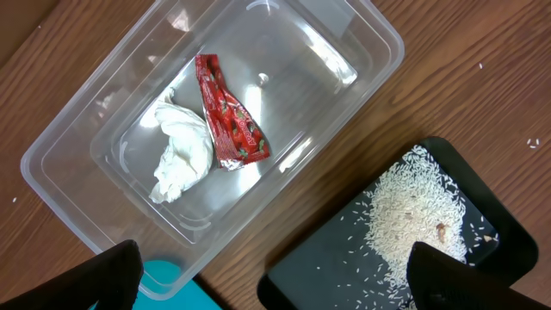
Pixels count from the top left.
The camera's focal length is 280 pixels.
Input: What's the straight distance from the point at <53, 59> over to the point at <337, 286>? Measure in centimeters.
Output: 45.5 centimeters
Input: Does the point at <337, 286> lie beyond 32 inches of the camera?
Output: no
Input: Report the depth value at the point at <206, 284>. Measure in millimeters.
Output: 361 millimeters
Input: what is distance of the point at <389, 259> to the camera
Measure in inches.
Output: 13.6 inches
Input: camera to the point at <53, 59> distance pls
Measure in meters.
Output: 0.345 meters
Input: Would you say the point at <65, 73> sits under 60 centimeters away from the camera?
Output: yes
